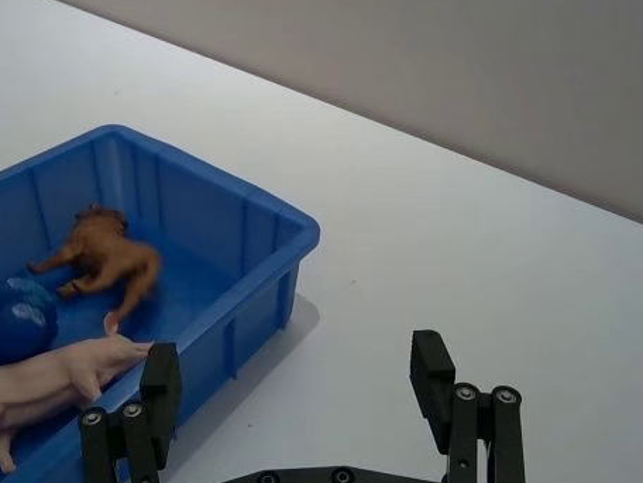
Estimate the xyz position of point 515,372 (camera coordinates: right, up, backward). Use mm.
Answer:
(115, -78, -346)

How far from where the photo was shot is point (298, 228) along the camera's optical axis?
316 millimetres

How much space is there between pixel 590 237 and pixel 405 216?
0.488ft

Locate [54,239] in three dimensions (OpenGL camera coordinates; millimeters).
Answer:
(-181, 1, -364)

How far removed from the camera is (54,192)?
1.142 feet

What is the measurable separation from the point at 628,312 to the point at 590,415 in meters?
0.104

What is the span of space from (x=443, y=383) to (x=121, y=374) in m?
0.196

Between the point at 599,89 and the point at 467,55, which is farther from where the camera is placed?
the point at 467,55

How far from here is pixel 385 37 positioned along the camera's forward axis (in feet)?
1.736

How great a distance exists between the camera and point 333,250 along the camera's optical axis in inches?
16.14

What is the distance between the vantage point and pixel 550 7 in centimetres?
44.3

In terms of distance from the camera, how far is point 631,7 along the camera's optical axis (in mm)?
416

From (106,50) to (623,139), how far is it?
553 mm

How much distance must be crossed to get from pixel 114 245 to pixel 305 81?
13.45 inches

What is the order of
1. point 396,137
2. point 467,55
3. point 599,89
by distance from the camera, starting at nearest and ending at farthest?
point 599,89, point 467,55, point 396,137

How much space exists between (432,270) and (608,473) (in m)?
0.159

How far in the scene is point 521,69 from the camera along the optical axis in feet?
1.576

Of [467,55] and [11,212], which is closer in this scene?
[11,212]

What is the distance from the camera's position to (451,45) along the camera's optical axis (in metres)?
0.501

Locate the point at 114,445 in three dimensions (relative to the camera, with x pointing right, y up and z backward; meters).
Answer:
(-0.054, -0.053, -0.143)

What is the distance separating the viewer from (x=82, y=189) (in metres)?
0.368

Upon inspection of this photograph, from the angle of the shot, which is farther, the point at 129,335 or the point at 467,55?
the point at 467,55

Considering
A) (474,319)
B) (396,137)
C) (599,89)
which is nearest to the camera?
(474,319)
